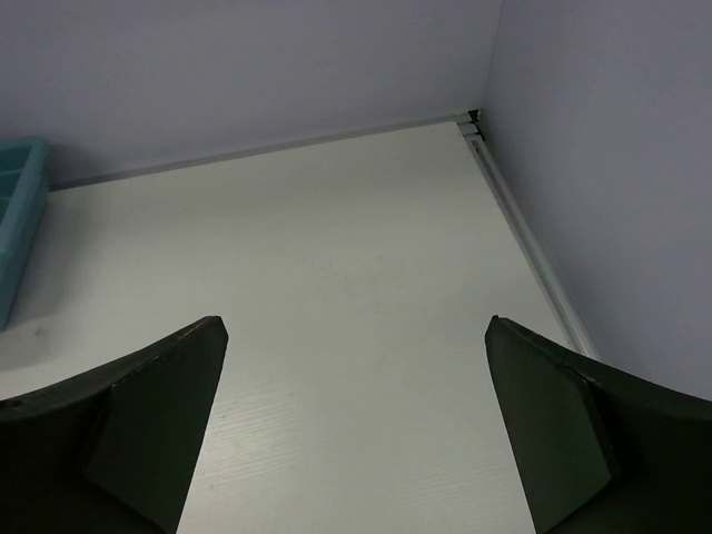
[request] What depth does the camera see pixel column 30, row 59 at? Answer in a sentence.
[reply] The z-distance from the camera to pixel column 30, row 59 is 54.8 cm.
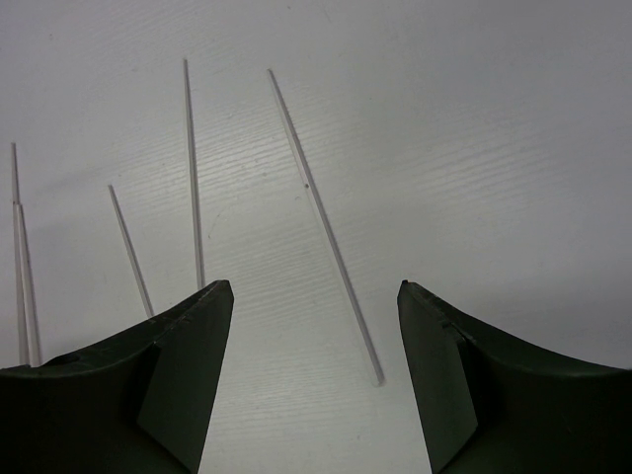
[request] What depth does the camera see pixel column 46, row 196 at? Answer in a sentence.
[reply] The z-distance from the camera to pixel column 46, row 196 is 32.3 cm.
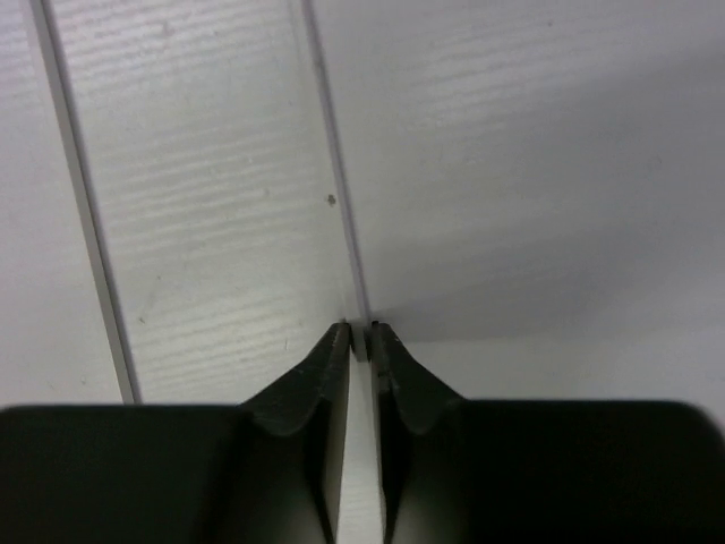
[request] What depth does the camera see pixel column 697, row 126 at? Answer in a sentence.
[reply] The z-distance from the camera to pixel column 697, row 126 is 12.3 cm.
